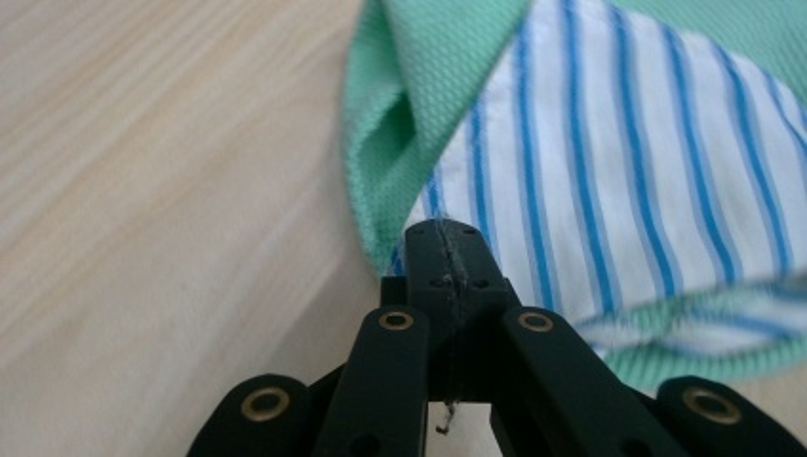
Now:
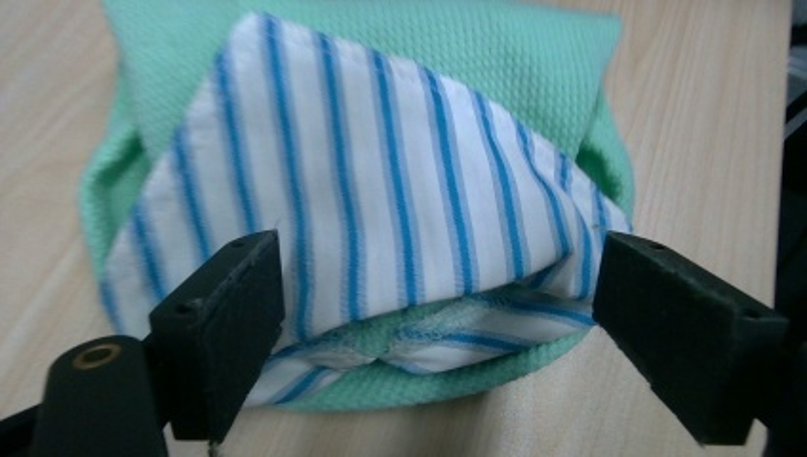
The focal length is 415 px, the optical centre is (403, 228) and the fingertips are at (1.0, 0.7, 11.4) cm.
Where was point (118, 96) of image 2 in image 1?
[358, 61]
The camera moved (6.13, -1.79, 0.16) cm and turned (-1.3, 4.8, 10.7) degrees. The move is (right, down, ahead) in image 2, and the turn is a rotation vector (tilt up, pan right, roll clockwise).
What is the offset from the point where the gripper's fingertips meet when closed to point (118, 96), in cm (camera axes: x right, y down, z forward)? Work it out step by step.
In image 1: (358, 61)
Lens distortion: small
Without the rotation = (358, 61) rotated by (1.3, -4.8, -10.7) degrees = (290, 62)
Disparity in x = 290 - 118 = 172 px
Pixels from centre = 290 - 403 = -113 px
Depth = (focal length * move right - pixels from centre * move ahead) / disparity = (415 * 6.13 - (-113) * 0.16) / 172 = (2543.95 - (-18.08)) / 172 = 2562.03 / 172 = 14.9 cm
Right of the camera ~ -10.4 cm
Down from the camera ~ -4.8 cm
From the fingertips = (right, down, depth) - fingertips = (-10.4, -4.8, 14.9) - (1.0, 0.7, 11.4) = (-11.4, -5.5, 3.5) cm
Would the fingertips close on that exact spot? no
